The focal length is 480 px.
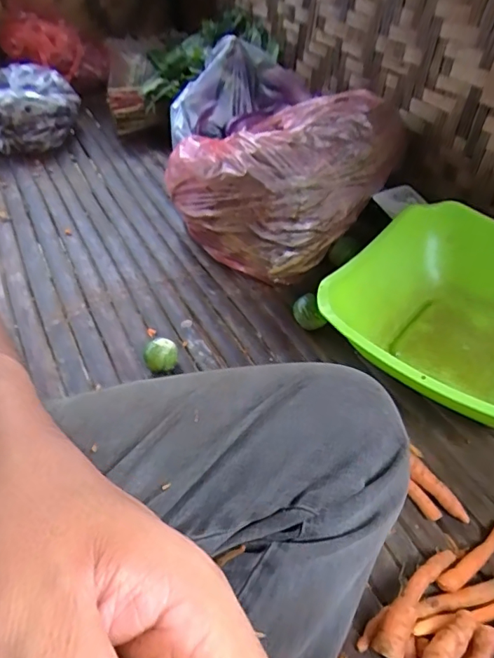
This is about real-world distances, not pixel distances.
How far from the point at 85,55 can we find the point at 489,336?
1.157 metres

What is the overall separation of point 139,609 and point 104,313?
548 mm

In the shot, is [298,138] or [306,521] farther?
[298,138]

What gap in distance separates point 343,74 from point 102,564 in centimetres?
89.3

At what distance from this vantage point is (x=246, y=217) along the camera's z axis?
617 millimetres

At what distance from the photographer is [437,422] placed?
0.496m

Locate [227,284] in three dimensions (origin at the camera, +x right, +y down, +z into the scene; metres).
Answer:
(-0.027, -0.062, 0.671)

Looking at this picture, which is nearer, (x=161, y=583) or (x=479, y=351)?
(x=161, y=583)

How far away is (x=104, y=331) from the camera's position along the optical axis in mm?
617

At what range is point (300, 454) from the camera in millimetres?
295

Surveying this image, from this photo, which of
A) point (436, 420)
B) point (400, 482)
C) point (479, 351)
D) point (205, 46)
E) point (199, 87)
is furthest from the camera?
point (205, 46)

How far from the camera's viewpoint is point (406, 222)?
58.2 cm

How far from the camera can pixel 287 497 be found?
28.3cm

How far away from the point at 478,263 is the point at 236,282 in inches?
12.25

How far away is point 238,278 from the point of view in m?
0.672

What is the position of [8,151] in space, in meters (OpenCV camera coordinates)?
(-0.485, -0.361, 0.982)

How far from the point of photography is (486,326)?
580mm

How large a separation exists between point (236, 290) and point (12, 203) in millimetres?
470

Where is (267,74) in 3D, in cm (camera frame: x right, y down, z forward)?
(3.5, -43.9, 83.5)

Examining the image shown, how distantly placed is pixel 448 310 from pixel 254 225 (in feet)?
0.862

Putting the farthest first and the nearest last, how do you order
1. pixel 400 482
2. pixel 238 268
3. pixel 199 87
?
pixel 199 87, pixel 238 268, pixel 400 482

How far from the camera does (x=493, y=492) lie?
44.5cm

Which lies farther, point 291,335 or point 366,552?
point 291,335
